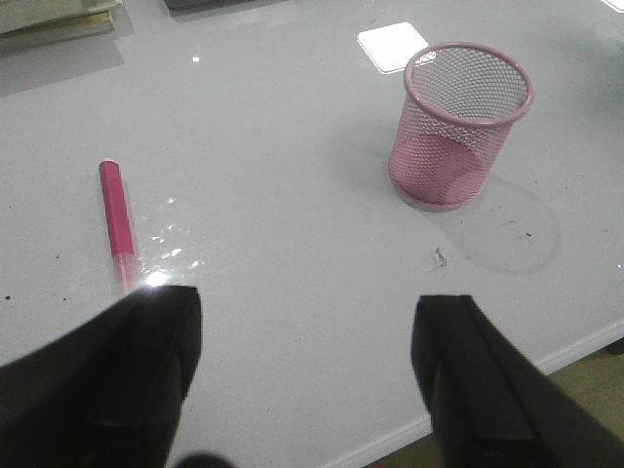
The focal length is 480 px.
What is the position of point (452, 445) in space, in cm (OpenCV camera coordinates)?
(2.4, 4.0, 8.3)

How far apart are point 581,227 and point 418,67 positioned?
0.601ft

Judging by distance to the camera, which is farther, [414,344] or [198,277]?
[198,277]

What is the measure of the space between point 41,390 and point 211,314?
270 millimetres

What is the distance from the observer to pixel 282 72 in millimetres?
488

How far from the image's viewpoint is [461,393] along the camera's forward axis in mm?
79

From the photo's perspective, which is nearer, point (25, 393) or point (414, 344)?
point (25, 393)

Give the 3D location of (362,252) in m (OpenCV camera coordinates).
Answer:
(0.038, 0.031, 0.368)

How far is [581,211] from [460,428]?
373 mm

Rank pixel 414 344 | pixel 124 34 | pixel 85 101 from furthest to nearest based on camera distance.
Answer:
pixel 124 34 > pixel 85 101 > pixel 414 344

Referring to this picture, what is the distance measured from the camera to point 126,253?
35.4 centimetres

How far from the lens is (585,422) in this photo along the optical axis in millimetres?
72

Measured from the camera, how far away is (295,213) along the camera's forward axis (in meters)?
0.387

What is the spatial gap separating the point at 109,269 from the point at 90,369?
29.9 cm

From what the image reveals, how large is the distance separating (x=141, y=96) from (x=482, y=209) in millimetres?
330

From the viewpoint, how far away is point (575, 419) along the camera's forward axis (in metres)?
0.072

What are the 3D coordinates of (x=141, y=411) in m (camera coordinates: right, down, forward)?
(-0.027, 0.031, 0.075)

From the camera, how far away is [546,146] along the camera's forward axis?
434mm

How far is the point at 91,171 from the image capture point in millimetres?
410

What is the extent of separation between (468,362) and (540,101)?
17.70 inches

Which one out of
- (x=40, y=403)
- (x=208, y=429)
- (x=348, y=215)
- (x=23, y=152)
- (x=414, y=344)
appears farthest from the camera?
(x=23, y=152)

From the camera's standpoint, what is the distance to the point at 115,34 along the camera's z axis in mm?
518

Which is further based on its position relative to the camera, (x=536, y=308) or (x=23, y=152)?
(x=23, y=152)
